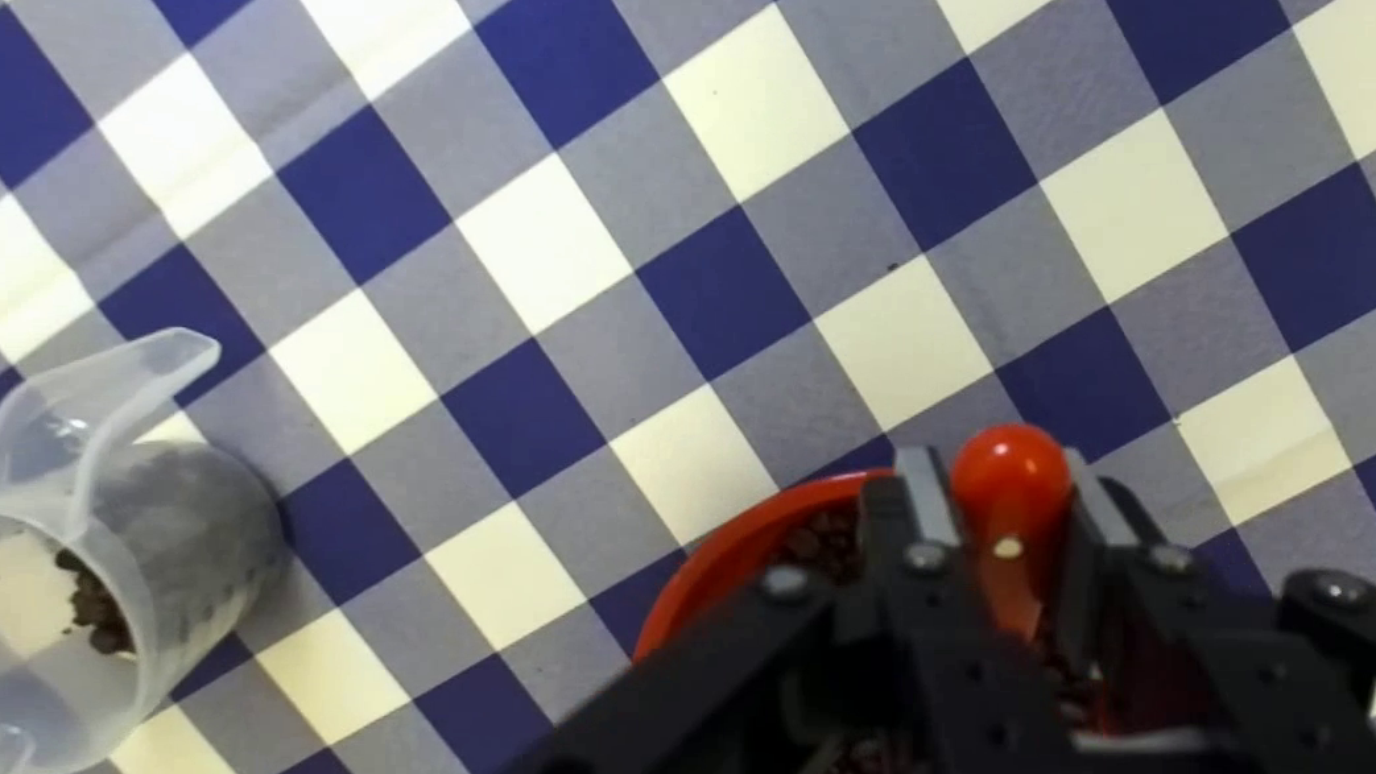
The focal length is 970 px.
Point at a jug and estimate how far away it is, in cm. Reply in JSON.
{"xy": [124, 539], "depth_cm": 27.0}
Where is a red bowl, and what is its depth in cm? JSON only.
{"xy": [734, 553], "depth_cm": 27.6}
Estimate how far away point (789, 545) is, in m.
0.293
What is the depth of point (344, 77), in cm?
30.0
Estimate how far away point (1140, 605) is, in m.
0.124
